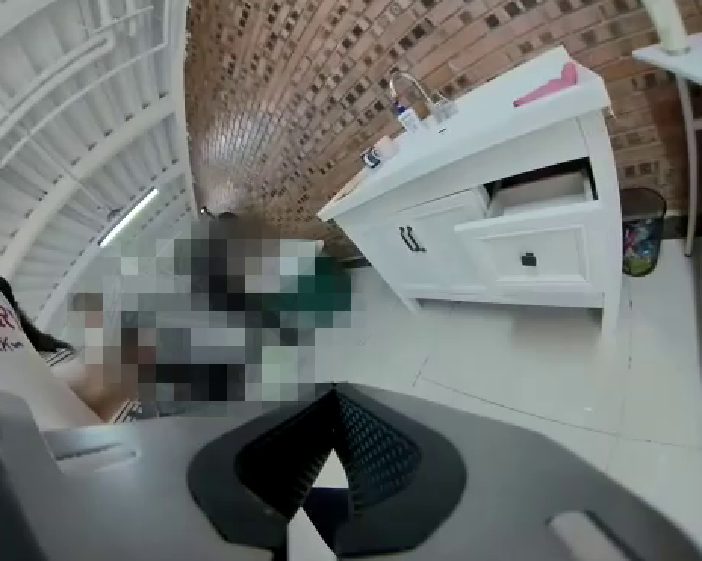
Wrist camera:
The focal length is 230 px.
Measure how far the surface at (321, 168) and the surface at (270, 215) are from each other.

5.4 ft

Estimate how far from the lens the surface at (270, 215) is.

10.1 ft

camera distance: the surface at (521, 297) less than the surface at (415, 132)?

Yes

distance from the surface at (365, 285) to the surface at (415, 132)?

4.8 ft

What's the length of the vector from the surface at (521, 297) to the surface at (212, 132)?

10.8 ft

Need depth of the surface at (365, 285) from the camera.

7.2 ft

